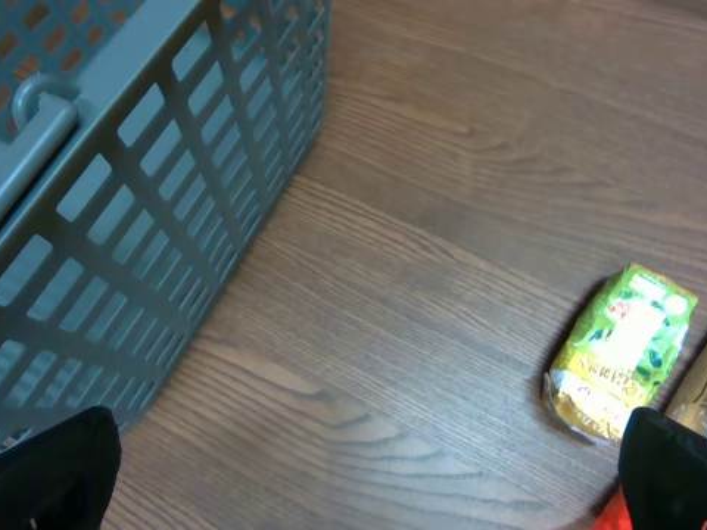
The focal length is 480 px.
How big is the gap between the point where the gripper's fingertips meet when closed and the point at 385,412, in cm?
28.9

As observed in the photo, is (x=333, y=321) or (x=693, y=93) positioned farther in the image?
(x=693, y=93)

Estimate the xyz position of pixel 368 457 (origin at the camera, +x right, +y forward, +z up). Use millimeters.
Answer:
(12, 360, -145)

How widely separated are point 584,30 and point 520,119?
0.146 meters

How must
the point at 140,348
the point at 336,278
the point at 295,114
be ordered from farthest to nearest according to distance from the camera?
1. the point at 336,278
2. the point at 295,114
3. the point at 140,348

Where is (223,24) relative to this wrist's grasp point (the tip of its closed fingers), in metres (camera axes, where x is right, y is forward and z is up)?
(-0.058, 0.116, 0.140)

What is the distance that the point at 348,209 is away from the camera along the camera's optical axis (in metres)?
0.434

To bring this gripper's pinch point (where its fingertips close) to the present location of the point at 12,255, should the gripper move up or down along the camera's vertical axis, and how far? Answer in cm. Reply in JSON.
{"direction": "up", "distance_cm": 3.7}

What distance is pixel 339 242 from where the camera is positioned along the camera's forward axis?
1.389ft

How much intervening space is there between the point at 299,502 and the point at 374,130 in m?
0.332

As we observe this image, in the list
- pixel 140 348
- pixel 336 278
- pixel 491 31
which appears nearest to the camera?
pixel 140 348

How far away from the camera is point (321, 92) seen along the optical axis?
0.378m

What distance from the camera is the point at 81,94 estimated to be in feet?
0.512

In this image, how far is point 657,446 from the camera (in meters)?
0.078

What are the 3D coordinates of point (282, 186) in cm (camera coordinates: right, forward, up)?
(-6.0, 40.1, 6.6)

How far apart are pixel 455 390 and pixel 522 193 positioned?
7.55 inches

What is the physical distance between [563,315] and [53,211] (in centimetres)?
36.6

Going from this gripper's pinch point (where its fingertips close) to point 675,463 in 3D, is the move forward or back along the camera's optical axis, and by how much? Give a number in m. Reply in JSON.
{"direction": "back", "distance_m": 0.023}

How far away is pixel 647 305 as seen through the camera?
0.358 metres

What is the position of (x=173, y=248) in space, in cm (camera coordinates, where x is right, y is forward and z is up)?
(-10.2, 27.3, 1.0)

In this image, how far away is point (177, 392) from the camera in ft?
1.246

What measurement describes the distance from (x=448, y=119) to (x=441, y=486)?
33.0cm

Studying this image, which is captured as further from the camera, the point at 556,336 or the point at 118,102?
the point at 556,336

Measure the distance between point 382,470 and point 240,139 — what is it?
25.5 cm

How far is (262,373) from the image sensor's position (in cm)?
38.4

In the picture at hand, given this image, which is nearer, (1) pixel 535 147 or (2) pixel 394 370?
(2) pixel 394 370

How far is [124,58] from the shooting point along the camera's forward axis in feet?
0.538
